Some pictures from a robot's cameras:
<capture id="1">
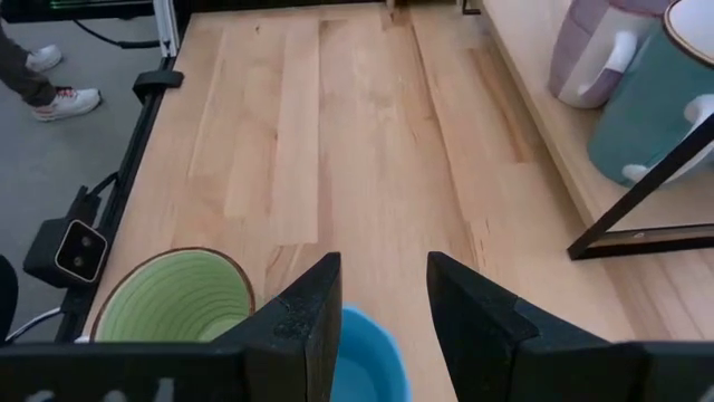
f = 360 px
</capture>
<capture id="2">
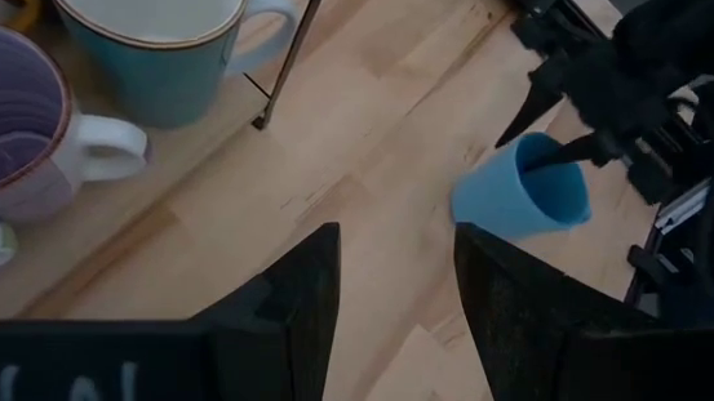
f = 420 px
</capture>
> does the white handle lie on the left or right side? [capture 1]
Right
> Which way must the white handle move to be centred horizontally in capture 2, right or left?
Right
